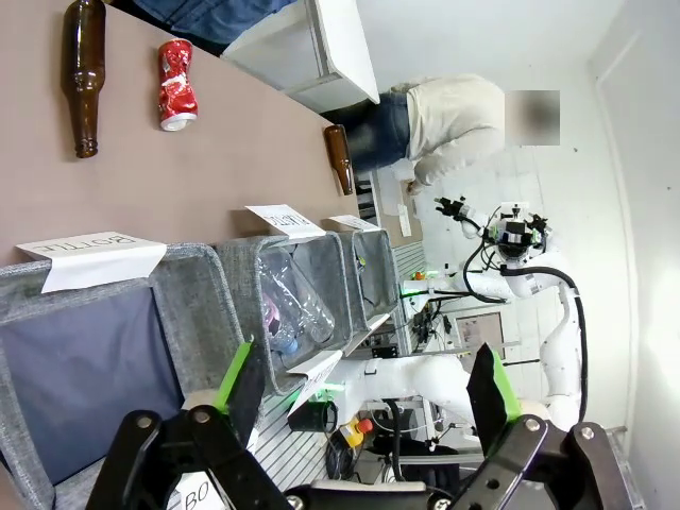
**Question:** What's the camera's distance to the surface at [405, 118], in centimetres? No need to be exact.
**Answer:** approx. 162 cm

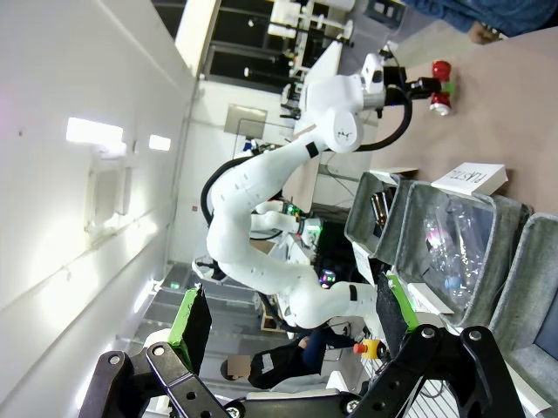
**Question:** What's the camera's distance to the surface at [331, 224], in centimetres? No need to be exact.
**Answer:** approx. 194 cm

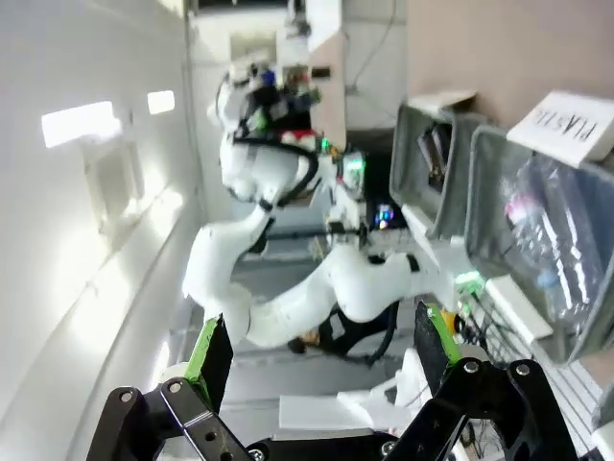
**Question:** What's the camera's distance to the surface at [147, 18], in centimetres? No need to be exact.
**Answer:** approx. 311 cm

